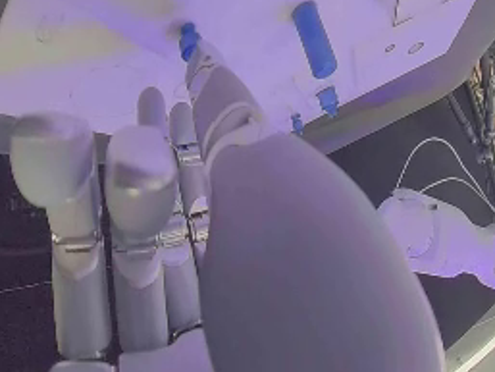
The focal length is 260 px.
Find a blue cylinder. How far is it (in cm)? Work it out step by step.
Pixel: (309, 22)
Edge pixels: (302, 5), (327, 76)
Span in the image = sqrt((327 - 302)^2 + (76 - 5)^2) = 75 px
Actual span: about 4.1 cm
Distance from the camera = focal length * actual span / span in the image = 260 * 4.1 / 75 = 14.2 cm
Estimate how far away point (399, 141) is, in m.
0.775
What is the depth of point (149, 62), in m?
0.172
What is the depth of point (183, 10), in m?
0.141
